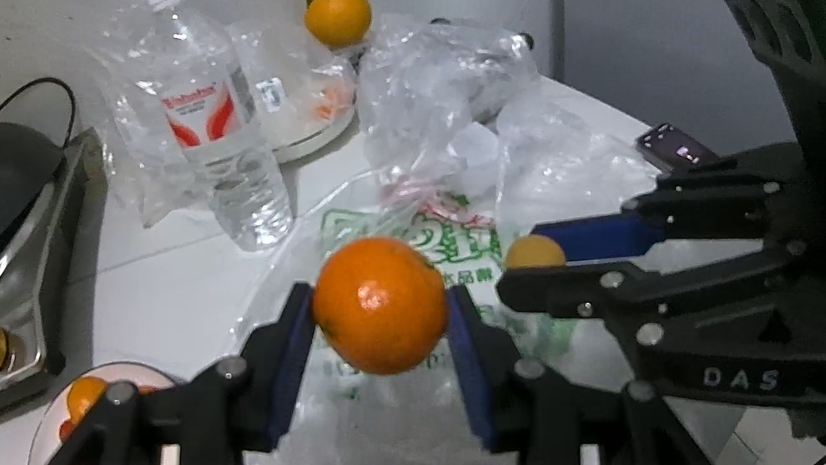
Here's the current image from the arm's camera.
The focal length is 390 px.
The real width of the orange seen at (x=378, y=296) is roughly 1.6 inches.
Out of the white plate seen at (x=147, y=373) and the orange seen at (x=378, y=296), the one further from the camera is the white plate.
